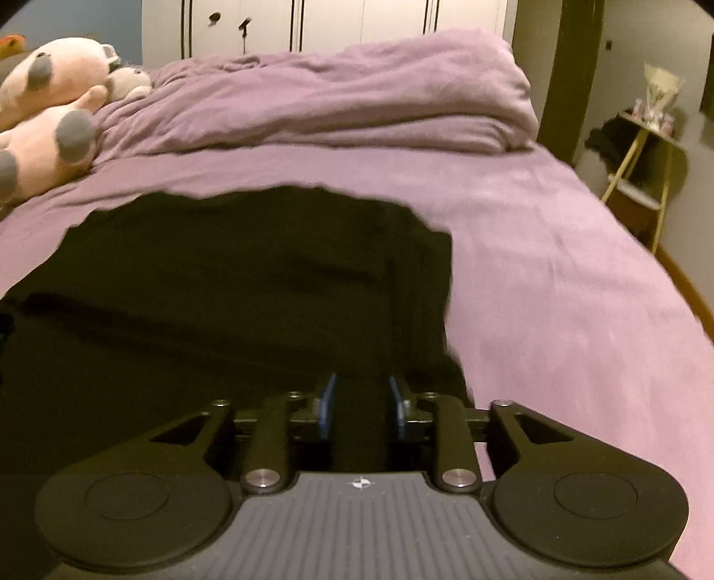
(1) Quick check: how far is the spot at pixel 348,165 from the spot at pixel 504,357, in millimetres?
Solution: Approximately 353 mm.
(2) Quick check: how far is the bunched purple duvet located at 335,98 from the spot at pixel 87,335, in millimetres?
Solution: Approximately 520 mm.
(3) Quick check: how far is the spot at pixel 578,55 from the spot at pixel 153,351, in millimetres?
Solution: Approximately 3759 mm.
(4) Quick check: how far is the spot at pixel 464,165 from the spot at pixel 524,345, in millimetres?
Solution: Approximately 369 mm.
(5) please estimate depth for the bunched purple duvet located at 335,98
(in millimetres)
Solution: Approximately 500 mm.
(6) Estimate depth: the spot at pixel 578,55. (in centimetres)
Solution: Approximately 200.5 cm.
